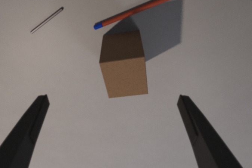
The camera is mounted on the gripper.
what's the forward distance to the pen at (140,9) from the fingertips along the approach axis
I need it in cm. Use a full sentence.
The approach depth from the fingertips to the pen at (140,9) is about 18.5 centimetres.
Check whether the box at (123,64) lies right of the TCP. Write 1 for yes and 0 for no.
1
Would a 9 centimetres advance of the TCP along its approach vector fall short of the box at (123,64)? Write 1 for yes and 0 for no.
1
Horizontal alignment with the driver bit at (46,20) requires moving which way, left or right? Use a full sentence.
In this image, the driver bit at (46,20) sits on the gripper's left.
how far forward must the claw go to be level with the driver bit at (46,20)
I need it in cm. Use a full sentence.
Ignoring sideways offset, the driver bit at (46,20) is ahead of the fingertips along the approach axis by 19.2 centimetres.
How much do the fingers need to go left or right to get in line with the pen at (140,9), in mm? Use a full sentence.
Centering the tool tip on the pen at (140,9) calls for a sideways translation of 40 millimetres right.
